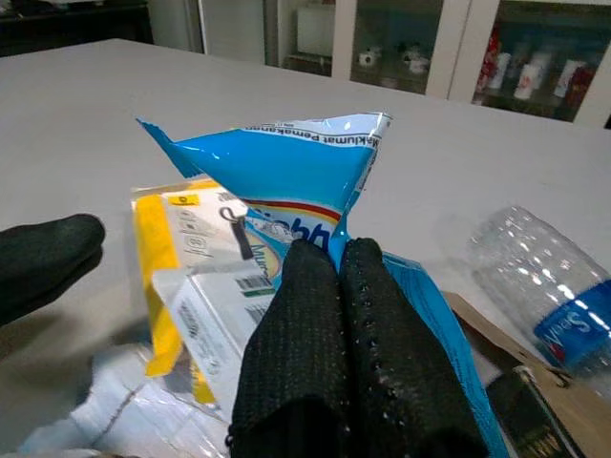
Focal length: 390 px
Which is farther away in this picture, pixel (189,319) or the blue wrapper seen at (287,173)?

It's pixel (189,319).

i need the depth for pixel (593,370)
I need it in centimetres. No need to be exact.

That's 18 cm.

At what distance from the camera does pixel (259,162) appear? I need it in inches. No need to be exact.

Its depth is about 4 in.

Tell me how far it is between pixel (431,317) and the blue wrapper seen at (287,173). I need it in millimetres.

I get 67 mm.

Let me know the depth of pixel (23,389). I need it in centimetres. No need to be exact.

About 19 cm from the camera.

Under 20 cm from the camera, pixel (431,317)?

yes

